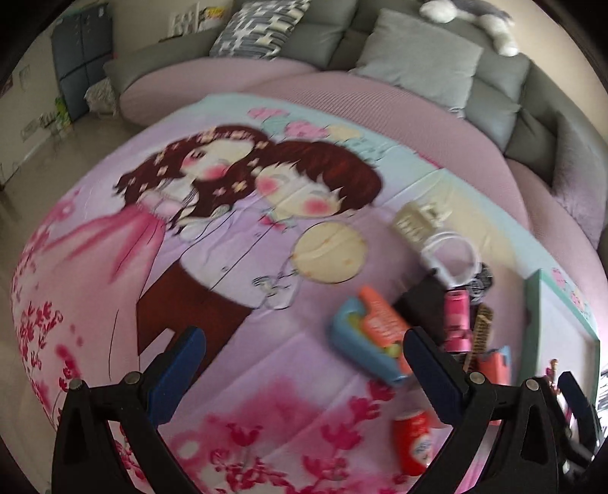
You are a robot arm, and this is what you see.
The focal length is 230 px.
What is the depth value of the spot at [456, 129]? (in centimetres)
43.7 cm
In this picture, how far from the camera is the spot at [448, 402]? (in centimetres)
6.1 cm
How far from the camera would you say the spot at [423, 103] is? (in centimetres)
49.6 cm
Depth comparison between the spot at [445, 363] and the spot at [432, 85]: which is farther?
the spot at [432, 85]
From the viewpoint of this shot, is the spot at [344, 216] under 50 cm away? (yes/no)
yes
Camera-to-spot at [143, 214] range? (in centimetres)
19.6 cm
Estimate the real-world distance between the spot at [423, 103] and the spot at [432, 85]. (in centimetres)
10.9 cm
